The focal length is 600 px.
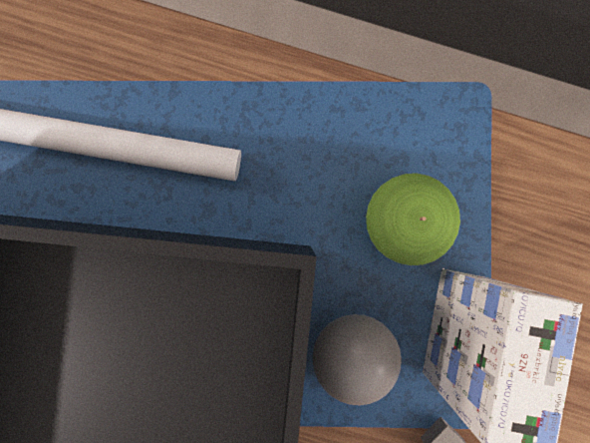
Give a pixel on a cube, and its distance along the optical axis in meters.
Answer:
(443,439), 0.465 meters

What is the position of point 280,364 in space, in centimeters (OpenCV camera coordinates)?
(-1.2, 11.6, 48.6)

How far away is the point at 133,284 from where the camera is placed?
488mm

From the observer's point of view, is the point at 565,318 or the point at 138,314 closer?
the point at 565,318

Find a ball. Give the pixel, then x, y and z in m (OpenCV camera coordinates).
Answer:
(357, 359), at (0.044, 0.097, 0.423)

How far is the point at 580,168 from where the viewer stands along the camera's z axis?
489 millimetres

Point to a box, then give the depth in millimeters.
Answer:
(502, 359), 324 millimeters

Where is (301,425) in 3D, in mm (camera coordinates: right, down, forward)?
(5, 166, 489)

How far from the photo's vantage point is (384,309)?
48.9 cm

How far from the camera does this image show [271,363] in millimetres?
486

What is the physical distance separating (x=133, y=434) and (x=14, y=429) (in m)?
0.097

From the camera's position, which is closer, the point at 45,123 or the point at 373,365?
the point at 373,365

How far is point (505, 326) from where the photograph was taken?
32.7 cm

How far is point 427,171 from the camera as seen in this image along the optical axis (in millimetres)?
490

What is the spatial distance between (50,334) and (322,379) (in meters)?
0.227

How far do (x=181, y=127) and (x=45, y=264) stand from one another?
159 mm

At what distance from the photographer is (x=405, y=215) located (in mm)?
426

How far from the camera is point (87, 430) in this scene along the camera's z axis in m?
0.487

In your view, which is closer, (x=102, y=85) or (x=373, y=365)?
(x=373, y=365)

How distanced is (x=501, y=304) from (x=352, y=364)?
0.125 metres
